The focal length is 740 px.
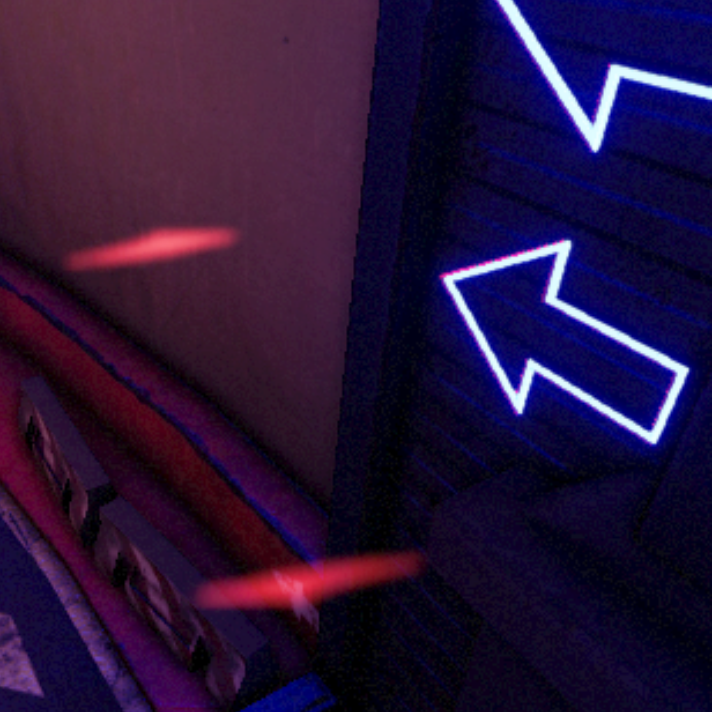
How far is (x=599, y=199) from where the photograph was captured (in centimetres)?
354

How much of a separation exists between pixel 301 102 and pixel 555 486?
137 inches

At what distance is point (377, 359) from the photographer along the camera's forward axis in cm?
479

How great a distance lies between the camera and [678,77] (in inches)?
124

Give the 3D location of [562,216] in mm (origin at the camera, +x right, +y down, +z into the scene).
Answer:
(918, -640, 3713)

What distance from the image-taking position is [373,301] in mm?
4652

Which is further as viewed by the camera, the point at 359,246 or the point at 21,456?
the point at 21,456

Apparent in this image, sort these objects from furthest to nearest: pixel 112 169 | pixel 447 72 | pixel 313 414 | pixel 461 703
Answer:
pixel 112 169, pixel 313 414, pixel 461 703, pixel 447 72

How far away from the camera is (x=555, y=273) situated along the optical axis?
12.5 feet

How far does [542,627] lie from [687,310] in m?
1.56

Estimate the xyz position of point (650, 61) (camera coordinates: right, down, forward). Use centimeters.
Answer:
(110, -114, 320)

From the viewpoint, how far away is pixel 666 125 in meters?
3.23

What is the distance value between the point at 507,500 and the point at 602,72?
2.05 m

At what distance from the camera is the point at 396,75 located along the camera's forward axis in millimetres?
3944

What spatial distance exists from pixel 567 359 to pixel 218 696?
16.6 feet

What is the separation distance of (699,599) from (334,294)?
365 cm

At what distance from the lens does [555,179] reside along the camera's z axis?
3683 millimetres

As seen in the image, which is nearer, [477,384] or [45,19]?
[477,384]

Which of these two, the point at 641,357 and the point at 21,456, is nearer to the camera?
the point at 641,357

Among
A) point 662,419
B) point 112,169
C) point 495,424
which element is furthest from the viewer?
point 112,169

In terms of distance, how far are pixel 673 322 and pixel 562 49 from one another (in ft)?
4.14

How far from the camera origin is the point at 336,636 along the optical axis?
651 centimetres

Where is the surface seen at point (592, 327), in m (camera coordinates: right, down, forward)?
(1.07, -0.13, 3.76)
